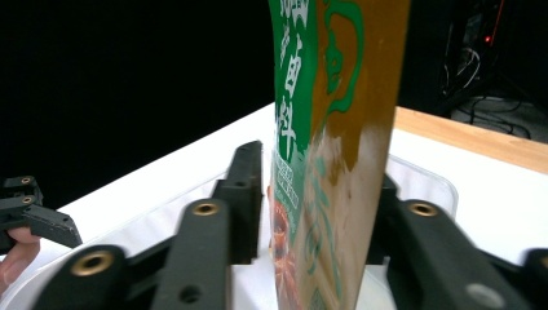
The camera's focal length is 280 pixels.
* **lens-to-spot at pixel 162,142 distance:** 111.5 centimetres.
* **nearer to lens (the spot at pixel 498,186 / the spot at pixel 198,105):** The spot at pixel 498,186.
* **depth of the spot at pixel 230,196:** 7.6 centimetres.
